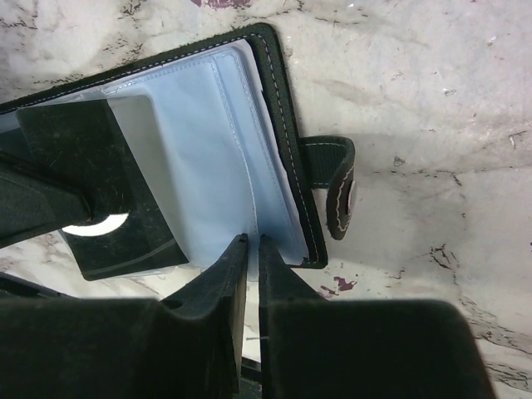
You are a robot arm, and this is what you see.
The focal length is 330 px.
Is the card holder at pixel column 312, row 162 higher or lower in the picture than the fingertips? Higher
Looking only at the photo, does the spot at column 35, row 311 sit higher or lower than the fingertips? Lower
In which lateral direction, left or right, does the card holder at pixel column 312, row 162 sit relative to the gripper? Right
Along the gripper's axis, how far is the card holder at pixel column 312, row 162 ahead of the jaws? 0.4 inches
